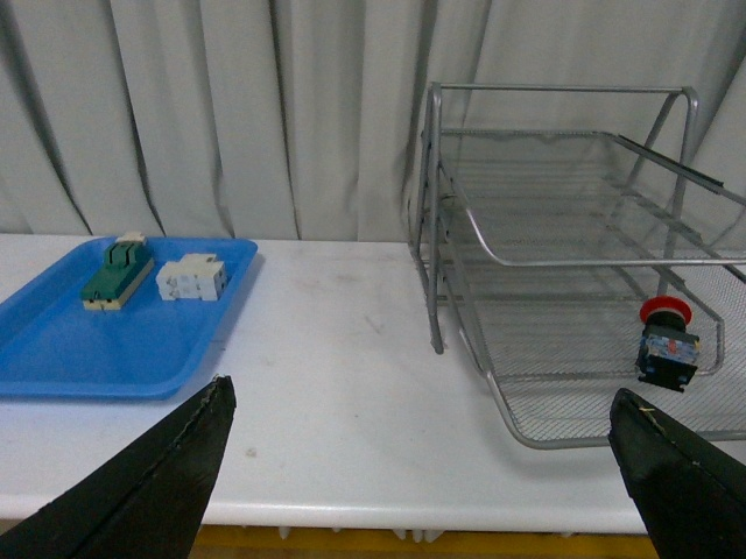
### How wide should I open the fingers to get around the green-and-cream switch block at column 115, row 273?
2.2 inches or so.

### what is distance of the green-and-cream switch block at column 115, row 273 to the camera
About 22.9 inches.

### farther from camera: the button or the white terminal block at column 191, row 277?
I think the white terminal block.

